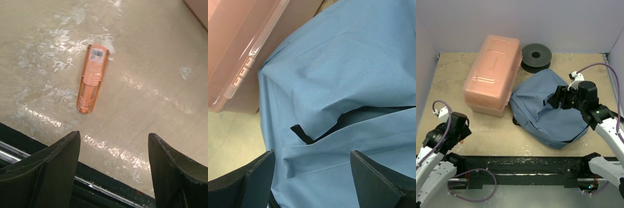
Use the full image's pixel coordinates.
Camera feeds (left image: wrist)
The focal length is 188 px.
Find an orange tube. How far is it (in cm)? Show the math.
Position in the image: (91, 78)
Edge pixels: (82, 113), (100, 44)
Size in the image = √((100 - 82)² + (113 - 44)²) = 71 px
Real size ≈ 8.5 cm
Distance = focal length · real size / size in the image = 188 · 8.5 / 71 = 22.5 cm
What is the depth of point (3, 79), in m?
0.224
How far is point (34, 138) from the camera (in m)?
0.242
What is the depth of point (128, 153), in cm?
26.3
